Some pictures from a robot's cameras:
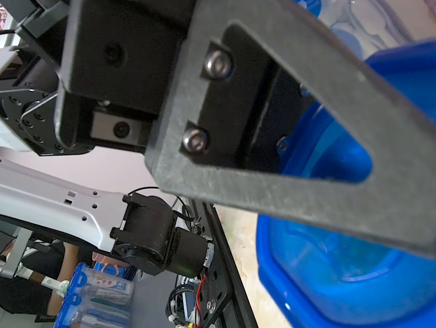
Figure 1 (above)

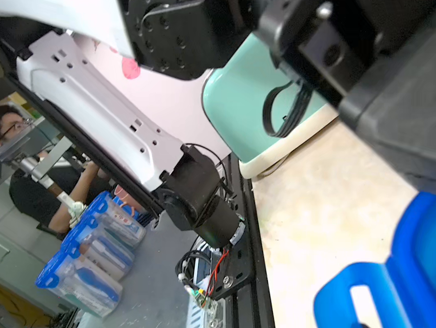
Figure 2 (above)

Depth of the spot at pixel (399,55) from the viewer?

About 7.5cm.

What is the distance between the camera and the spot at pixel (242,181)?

About 57.4cm.

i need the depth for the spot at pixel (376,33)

About 7.7cm.

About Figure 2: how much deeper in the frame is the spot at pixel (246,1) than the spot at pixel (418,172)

About 9.2cm.

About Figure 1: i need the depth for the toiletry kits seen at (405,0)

About 20.0cm.

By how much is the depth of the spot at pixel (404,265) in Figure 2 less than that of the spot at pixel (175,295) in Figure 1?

37.9cm.

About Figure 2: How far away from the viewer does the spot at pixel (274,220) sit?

About 40.3cm.

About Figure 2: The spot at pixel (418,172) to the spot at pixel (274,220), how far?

About 33.5cm.

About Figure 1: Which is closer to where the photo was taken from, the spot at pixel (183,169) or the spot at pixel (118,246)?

The spot at pixel (183,169).

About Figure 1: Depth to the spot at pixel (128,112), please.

About 10.2cm.

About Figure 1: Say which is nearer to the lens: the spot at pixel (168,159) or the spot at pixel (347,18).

The spot at pixel (168,159).

